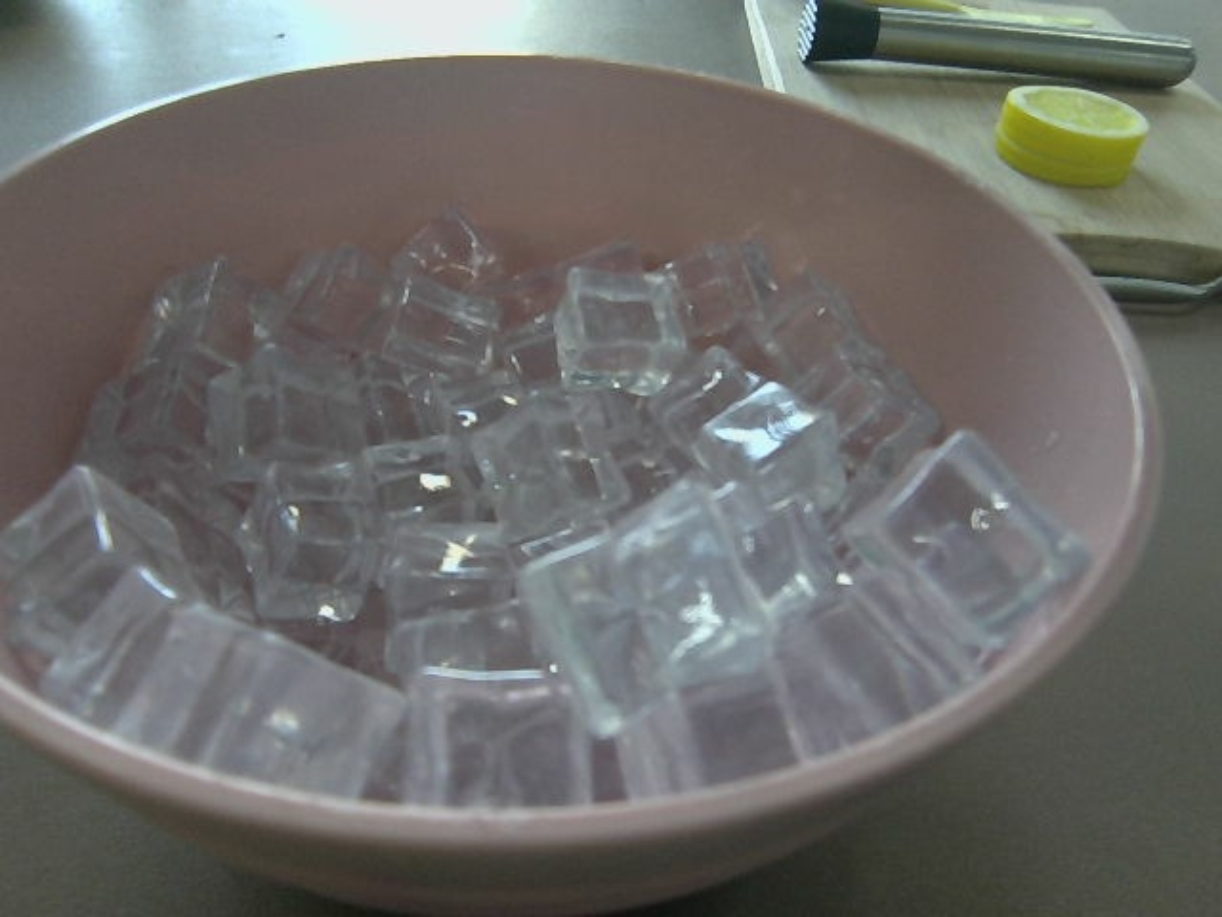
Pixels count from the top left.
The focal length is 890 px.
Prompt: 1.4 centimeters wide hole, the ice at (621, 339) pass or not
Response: No

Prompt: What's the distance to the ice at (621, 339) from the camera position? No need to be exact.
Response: 21 centimeters, roughly.

